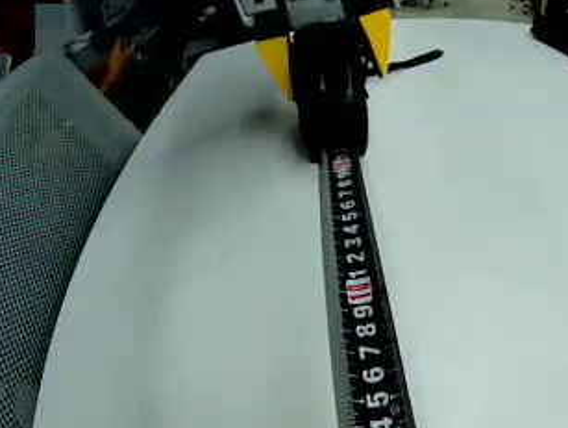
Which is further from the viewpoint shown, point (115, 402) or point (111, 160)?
point (111, 160)

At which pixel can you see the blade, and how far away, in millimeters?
[370, 371], 136 millimeters

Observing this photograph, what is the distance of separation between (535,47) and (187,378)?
48.9cm

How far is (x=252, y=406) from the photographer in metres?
0.147

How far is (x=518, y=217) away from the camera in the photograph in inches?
7.34

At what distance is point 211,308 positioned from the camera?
19.1 cm

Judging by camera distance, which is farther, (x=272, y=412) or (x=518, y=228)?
(x=518, y=228)

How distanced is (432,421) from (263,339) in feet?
0.267

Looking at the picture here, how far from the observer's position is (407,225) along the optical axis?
0.200 metres

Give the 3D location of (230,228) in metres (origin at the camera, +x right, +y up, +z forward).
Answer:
(-0.032, -0.008, 0.232)

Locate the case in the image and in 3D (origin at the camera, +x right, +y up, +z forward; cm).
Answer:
(328, 76), at (2.4, 9.4, 25.8)

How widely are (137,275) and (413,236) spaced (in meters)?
0.161

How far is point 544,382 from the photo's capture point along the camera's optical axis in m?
0.119

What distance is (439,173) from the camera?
228mm

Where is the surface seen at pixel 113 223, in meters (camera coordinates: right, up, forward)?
(-0.128, 0.001, 0.277)

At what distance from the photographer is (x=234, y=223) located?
0.236 m

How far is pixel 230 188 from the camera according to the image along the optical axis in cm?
26.4

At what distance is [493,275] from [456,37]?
0.378 m

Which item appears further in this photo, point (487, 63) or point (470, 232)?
point (487, 63)
